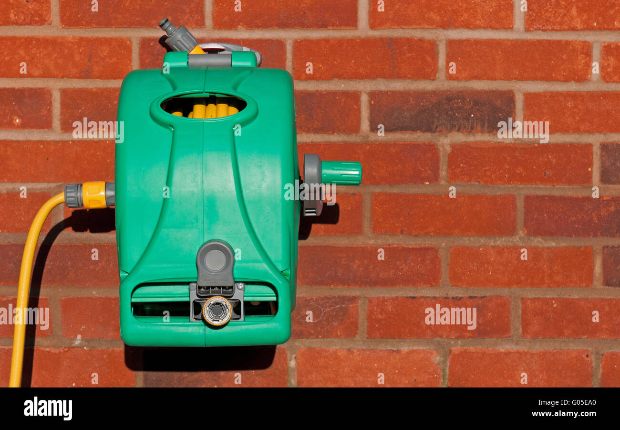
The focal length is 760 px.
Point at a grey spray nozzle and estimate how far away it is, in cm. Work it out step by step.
Pixel: (178, 37)
Edges: (159, 21), (192, 48)
Size in pixels = √((192 - 159)² + (48 - 21)²) = 43 px
Physical size ≈ 6.1 cm
Distance = focal length × physical size / size in pixels = 760 × 6.1 / 43 = 107.8 cm
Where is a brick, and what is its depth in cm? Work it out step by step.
Pixel: (260, 45)
Edges: (140, 51), (285, 49)
Size in pixels = √((285 - 140)² + (51 - 49)²) = 145 px
Physical size ≈ 22.6 cm
Distance = focal length × physical size / size in pixels = 760 × 22.6 / 145 = 118.5 cm
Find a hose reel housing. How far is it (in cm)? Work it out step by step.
Pixel: (206, 202)
Edges: (204, 343), (209, 48)
Size in pixels = √((209 - 204)² + (343 - 48)²) = 295 px
Physical size ≈ 35.9 cm
Distance = focal length × physical size / size in pixels = 760 × 35.9 / 295 = 92.5 cm
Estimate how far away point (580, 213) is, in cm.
119.2
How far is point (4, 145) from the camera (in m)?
1.175
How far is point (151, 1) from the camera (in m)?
1.175
